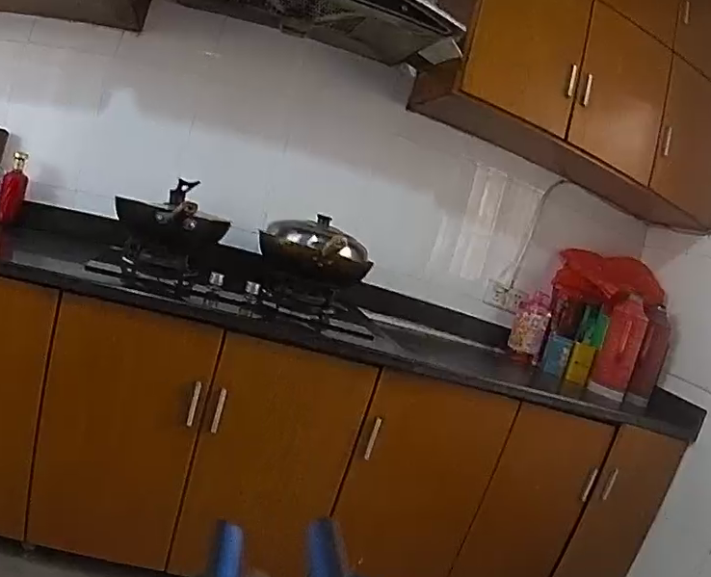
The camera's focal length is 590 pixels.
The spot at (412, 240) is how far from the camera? 1.98 m
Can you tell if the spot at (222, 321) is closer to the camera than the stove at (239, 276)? yes
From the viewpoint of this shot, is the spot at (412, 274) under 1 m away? no
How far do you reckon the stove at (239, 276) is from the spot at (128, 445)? 0.54 m
